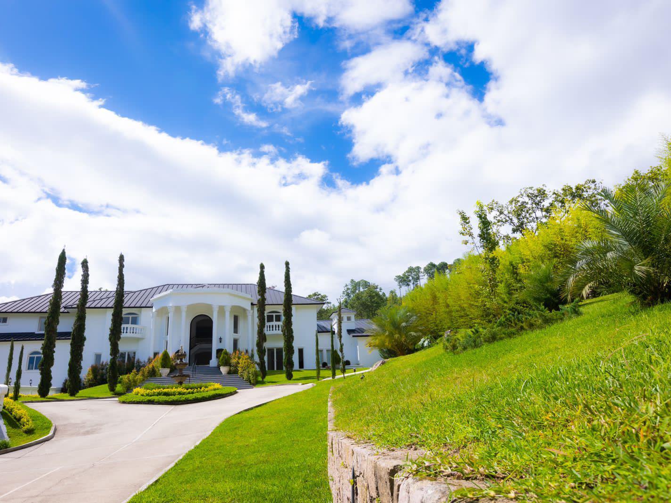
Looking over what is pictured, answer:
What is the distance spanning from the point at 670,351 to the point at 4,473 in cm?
1229

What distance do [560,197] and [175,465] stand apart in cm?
3221

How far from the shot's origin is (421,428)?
3.19 metres

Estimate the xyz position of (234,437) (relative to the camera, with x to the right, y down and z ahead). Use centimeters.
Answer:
(-261, 482, 976)

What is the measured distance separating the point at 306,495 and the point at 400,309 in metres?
20.6

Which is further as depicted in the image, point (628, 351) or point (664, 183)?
point (664, 183)

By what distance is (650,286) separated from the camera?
798 centimetres

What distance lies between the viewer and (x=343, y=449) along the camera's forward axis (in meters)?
3.70

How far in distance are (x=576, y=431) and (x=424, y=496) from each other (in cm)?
79

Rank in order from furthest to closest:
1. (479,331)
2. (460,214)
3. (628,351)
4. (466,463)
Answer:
(460,214), (479,331), (628,351), (466,463)

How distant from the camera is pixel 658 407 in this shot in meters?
1.65

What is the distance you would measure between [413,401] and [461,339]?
24.7ft

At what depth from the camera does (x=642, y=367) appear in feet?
7.77

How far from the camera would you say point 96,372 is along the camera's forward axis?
27.3m

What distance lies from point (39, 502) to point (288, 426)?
5.41 metres

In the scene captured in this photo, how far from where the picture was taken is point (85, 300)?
25.1 m

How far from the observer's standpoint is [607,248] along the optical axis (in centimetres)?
925

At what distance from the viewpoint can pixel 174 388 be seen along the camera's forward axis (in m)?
20.3

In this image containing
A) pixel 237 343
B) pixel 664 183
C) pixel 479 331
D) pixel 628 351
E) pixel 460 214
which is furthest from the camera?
pixel 237 343

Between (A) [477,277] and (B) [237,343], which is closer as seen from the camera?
(A) [477,277]

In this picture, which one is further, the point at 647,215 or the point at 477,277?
the point at 477,277

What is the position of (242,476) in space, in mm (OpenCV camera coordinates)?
(-1577, 3794, 6347)

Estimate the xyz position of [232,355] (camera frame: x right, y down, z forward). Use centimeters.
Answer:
(-774, 776, 2816)
